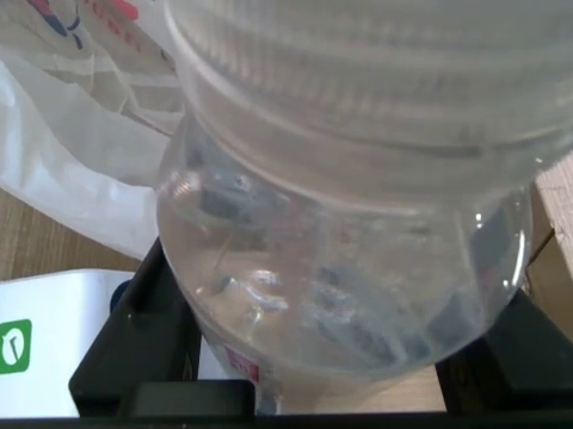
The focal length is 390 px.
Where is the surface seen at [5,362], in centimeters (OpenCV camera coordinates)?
(-9.8, 5.2, 13.0)

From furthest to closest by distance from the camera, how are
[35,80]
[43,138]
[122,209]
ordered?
1. [35,80]
2. [122,209]
3. [43,138]

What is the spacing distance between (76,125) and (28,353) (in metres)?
0.135

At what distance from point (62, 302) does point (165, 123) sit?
180mm

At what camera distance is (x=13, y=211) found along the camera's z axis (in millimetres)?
167

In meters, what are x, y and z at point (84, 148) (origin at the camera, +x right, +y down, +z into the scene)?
(-0.115, -0.038, 0.215)

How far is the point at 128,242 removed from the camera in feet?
0.510

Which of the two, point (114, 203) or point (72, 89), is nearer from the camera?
point (114, 203)

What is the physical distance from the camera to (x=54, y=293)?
0.433 ft

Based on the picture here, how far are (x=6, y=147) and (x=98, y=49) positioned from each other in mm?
173

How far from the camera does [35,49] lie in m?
0.204

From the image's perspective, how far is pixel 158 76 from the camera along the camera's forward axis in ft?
0.958

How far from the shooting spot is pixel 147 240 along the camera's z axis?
0.529 ft

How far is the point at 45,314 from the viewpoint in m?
0.130

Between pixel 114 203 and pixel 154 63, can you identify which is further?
pixel 154 63

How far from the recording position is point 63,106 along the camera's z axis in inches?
8.28

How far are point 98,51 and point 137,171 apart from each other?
82mm

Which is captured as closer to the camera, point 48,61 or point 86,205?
point 86,205

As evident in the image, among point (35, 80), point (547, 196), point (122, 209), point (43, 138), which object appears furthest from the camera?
point (547, 196)

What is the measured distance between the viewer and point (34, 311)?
132mm

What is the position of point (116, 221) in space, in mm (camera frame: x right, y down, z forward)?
(-66, 3, 148)

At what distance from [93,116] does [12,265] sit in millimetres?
106

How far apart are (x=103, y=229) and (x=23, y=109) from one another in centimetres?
5.0
